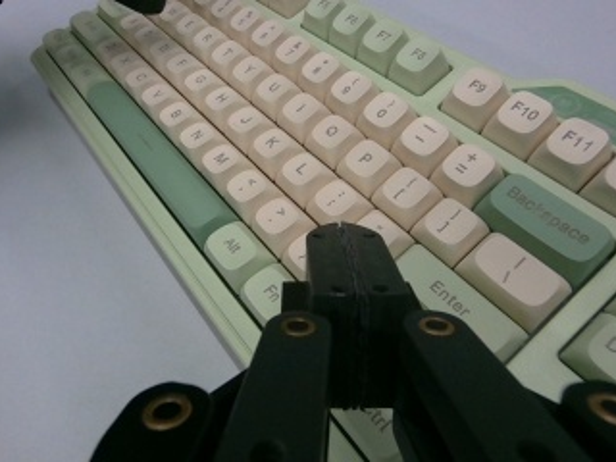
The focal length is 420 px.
**Checking: how far is the spot at pixel 149,345 from the spot at pixel 285,60 in cm?**
approx. 13.1cm

**Checking: how far is the spot at pixel 102,351 from the spot at pixel 14,116 in cm?**
approx. 18.0cm

**Checking: how far is the spot at pixel 570,291 from the spot at pixel 572,185 in cm?**
approx. 3.5cm

**Checking: how far is the spot at pixel 570,291 from my camera right now in cm?**
approx. 11.8cm

**Quick one: the spot at pixel 572,185 or the spot at pixel 285,60, which is farther out from the camera?**
the spot at pixel 285,60

**How far does the spot at pixel 151,226 lie from the point of view of this shot in cm?**
approx. 16.4cm

**Could you estimate how far the spot at pixel 102,351 is from the camera in cm?**
approx. 16.3cm

**is the spot at pixel 14,116 more distant from the lens than the spot at pixel 149,345
True or false?**
true

